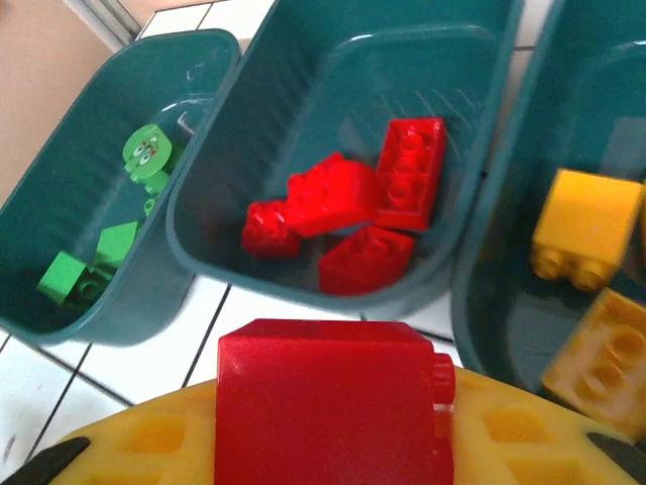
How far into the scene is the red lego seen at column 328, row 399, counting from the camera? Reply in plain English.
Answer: The camera is separated from the red lego seen at column 328, row 399 by 6.4 centimeters.
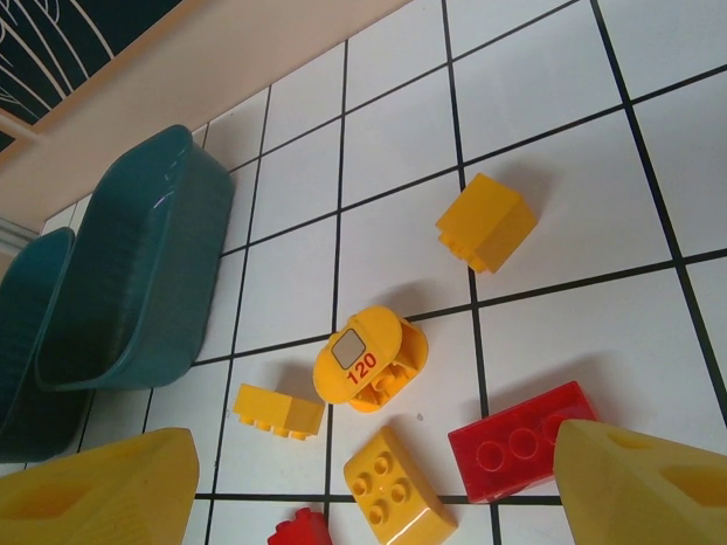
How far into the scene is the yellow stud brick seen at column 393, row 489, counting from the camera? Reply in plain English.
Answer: The camera is separated from the yellow stud brick seen at column 393, row 489 by 22.4 centimeters.
